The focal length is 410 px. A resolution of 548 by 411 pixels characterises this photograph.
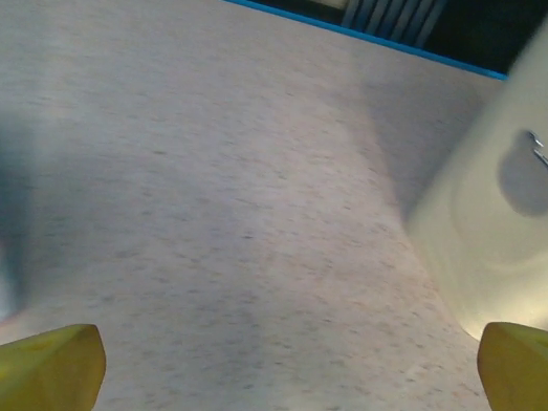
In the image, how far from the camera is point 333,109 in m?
0.423

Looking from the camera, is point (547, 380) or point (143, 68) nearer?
point (547, 380)

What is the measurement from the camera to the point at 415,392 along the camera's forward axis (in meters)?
0.258

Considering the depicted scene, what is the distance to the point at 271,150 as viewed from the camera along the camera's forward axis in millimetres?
363

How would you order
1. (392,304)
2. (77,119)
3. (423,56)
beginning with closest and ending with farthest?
1. (392,304)
2. (77,119)
3. (423,56)

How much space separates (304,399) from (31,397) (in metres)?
0.195

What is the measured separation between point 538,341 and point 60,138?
332 mm

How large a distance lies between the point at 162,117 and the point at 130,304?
0.172 m

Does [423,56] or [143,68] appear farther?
[423,56]

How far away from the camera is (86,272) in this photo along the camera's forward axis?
258 mm

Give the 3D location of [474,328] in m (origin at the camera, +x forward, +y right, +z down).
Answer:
(0.288, 0.142, 0.087)

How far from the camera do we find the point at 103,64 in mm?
383

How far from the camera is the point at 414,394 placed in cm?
25.7

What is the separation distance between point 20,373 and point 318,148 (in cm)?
33.0

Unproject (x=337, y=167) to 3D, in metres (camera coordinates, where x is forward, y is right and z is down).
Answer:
(0.370, 0.058, -0.035)

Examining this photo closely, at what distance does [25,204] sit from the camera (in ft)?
0.909

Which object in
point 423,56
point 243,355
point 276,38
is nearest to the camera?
point 243,355

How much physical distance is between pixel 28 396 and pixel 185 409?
0.560 feet

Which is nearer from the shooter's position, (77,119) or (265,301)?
(265,301)

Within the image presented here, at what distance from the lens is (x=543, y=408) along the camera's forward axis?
0.237 ft

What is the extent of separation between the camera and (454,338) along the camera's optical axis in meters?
0.288

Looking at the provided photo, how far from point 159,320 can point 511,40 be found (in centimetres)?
58.8

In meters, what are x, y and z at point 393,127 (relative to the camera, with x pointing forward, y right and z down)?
(0.429, 0.127, -0.083)
